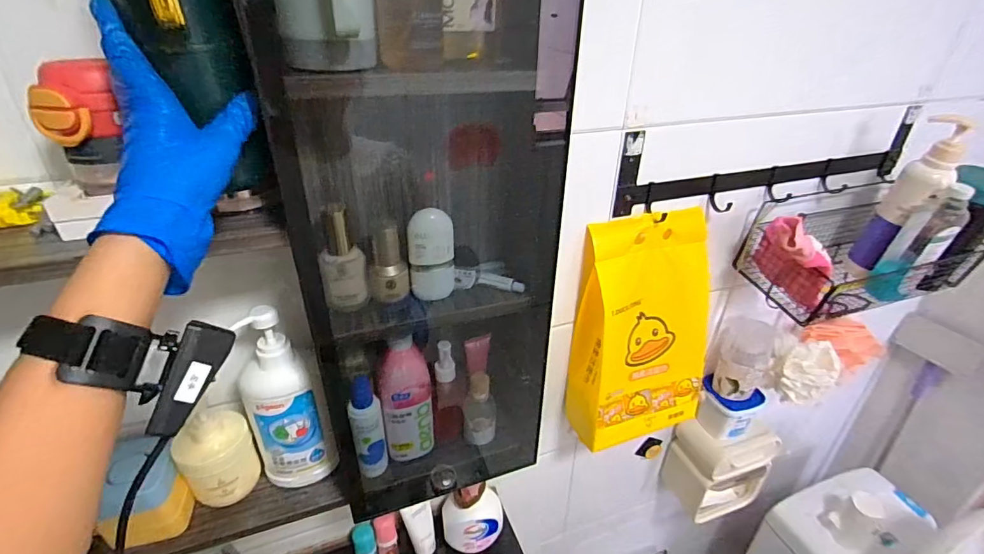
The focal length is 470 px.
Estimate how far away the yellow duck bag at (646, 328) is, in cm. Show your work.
Edges: (651, 212), (626, 442)
Real size ≈ 36.1 cm
Apparent size = √((651 − 626)² + (442 − 212)²) = 231 px
Distance = focal length × real size ÷ apparent size = 470 × 36.1 ÷ 231 = 73.5 cm
